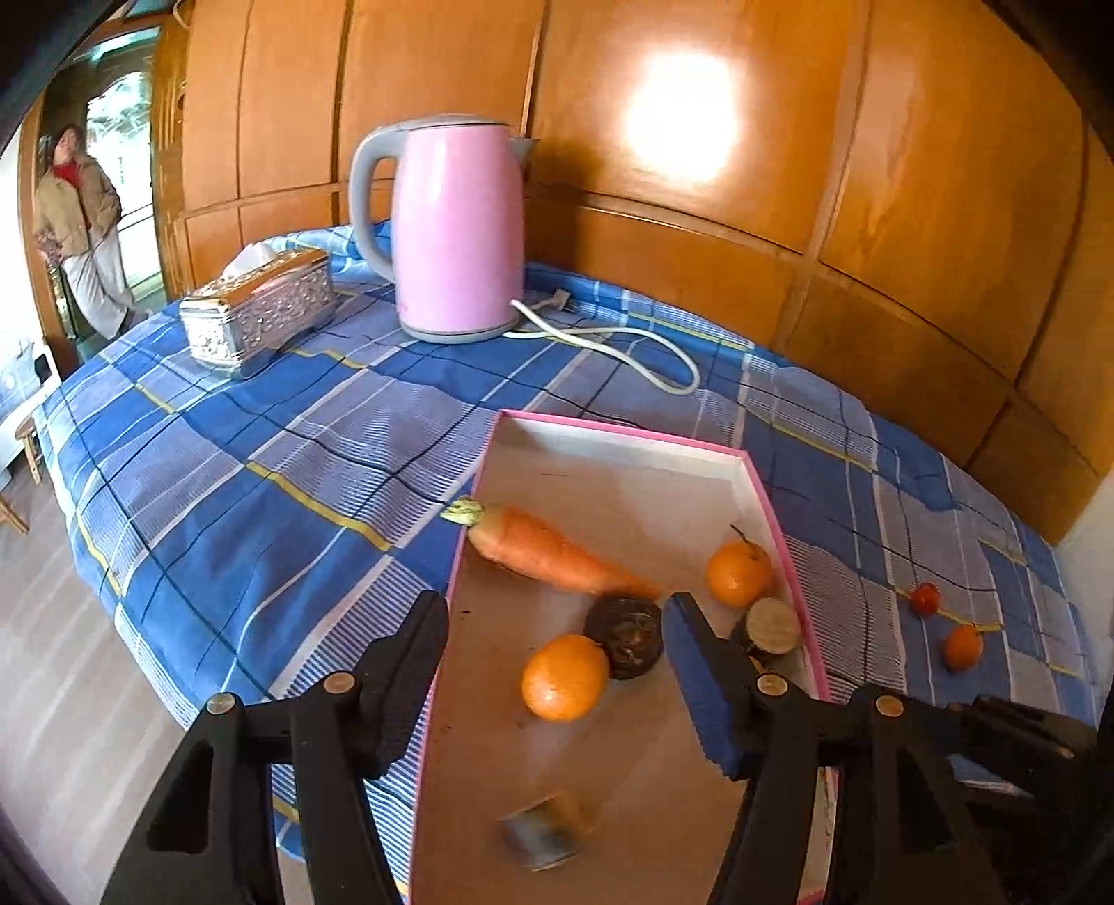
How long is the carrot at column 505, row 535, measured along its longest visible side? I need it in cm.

11.0 cm

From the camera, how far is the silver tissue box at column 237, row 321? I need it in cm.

32.3 cm

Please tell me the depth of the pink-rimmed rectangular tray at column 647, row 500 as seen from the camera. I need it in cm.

28.8 cm

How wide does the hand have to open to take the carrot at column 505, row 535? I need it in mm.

26 mm

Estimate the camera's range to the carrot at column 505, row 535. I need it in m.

0.203 m

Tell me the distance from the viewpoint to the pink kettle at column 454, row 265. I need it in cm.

37.6 cm

